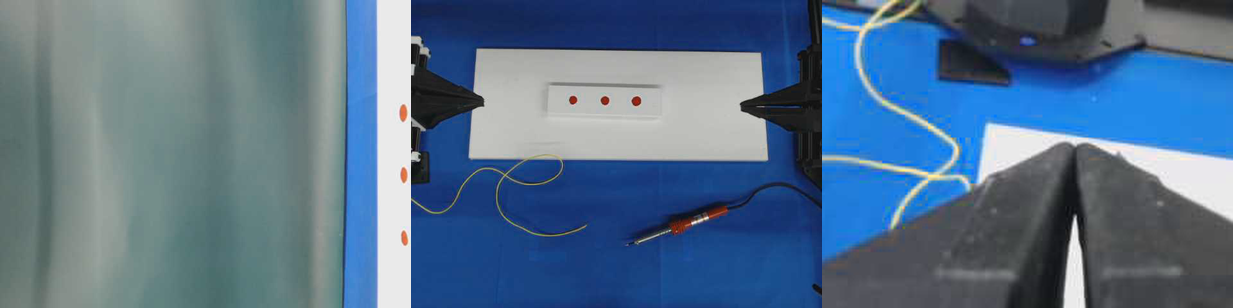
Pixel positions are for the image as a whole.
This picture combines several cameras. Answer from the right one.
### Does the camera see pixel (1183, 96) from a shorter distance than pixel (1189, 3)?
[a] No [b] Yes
b

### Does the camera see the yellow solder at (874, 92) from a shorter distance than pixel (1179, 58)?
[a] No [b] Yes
b

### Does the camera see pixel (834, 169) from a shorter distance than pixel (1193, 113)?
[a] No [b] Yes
b

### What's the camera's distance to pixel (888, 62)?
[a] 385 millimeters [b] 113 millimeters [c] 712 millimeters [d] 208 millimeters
c

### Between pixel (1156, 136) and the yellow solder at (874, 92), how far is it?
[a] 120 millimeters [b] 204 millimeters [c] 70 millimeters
b

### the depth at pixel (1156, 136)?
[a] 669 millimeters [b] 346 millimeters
a

